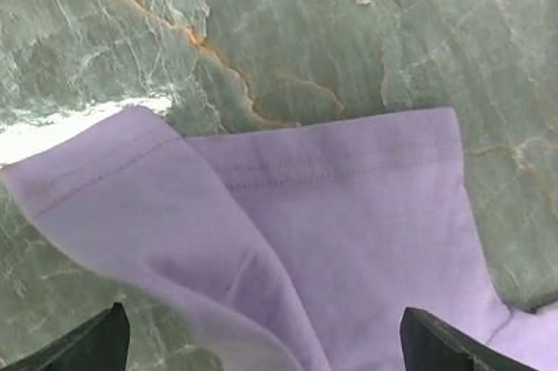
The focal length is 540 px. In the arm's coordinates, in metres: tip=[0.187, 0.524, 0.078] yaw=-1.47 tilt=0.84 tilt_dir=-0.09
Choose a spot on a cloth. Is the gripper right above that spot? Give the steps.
Cloth: pixel (293, 243)
Going straight down, the gripper lands at: (233, 294)
Gap right in the picture ~ 0.023 m
Gap up in the picture ~ 0.020 m
Picture right, in the arm's axes = (cos(yaw), sin(yaw)) = (cos(-1.47), sin(-1.47)) = (0.101, -0.995)
Picture up, in the arm's axes = (-sin(yaw), cos(yaw)) = (0.995, 0.101)
Move = gap right * picture right + gap up * picture up = 0.023 * (0.101, -0.995) + 0.020 * (0.995, 0.101) = (0.022, -0.021) m
Goal = tip + move = (0.187, 0.524) + (0.022, -0.021) = (0.209, 0.503) m
Distance to move = sqrt(0.022**2 + (-0.021)**2) = 0.030 m
Lined up (within 0.02 m)? 0.030 >= 0.02, so no
